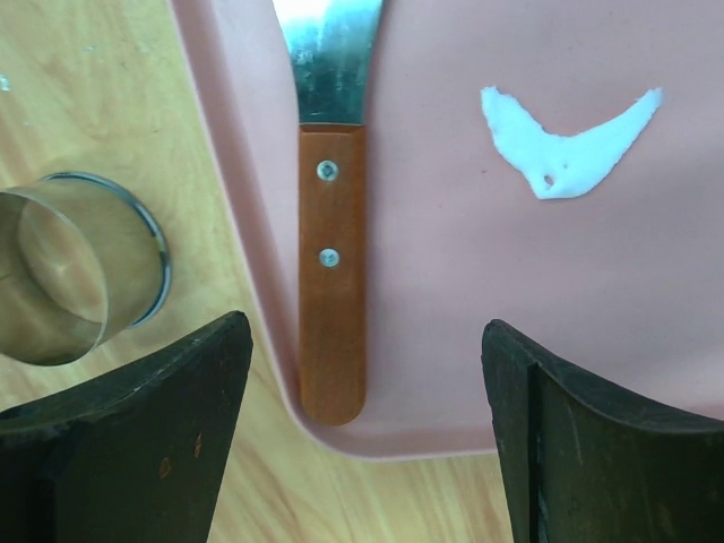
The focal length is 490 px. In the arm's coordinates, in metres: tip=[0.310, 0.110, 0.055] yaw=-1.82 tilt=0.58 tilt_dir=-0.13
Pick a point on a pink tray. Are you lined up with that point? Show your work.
Pink tray: at (682, 277)
Where the gripper would land: (377, 284)
Gap right in the image ≈ 0.110 m
Gap up in the image ≈ 0.006 m
Image right, in the arm's axes = (cos(yaw), sin(yaw)) = (cos(-1.82), sin(-1.82)) = (-0.247, -0.969)
Image up, in the arm's axes = (-sin(yaw), cos(yaw)) = (0.969, -0.247)
Move = gap right × image right + gap up × image up = 0.110 × (-0.247, -0.969) + 0.006 × (0.969, -0.247) = (-0.021, -0.108) m
New position = tip + move = (0.310, 0.110) + (-0.021, -0.108) = (0.289, 0.002) m
Length of the move = √((-0.021)² + (-0.108)²) = 0.110 m
Lined up (within 0.02 m)? 0.110 ≥ 0.02, so no
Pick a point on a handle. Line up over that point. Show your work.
Handle: at (333, 192)
Where the gripper would land: (377, 284)
Gap right in the image ≈ -0.013 m
Gap up in the image ≈ 0.037 m
Image right, in the arm's axes = (cos(yaw), sin(yaw)) = (cos(-1.82), sin(-1.82)) = (-0.247, -0.969)
Image up, in the arm's axes = (-sin(yaw), cos(yaw)) = (0.969, -0.247)
Move = gap right × image right + gap up × image up = -0.013 × (-0.247, -0.969) + 0.037 × (0.969, -0.247) = (0.039, 0.003) m
New position = tip + move = (0.310, 0.110) + (0.039, 0.003) = (0.349, 0.113) m
Length of the move = √(0.039² + 0.003²) = 0.039 m
Lined up to begin with (within 0.02 m)? 0.039 ≥ 0.02, so no
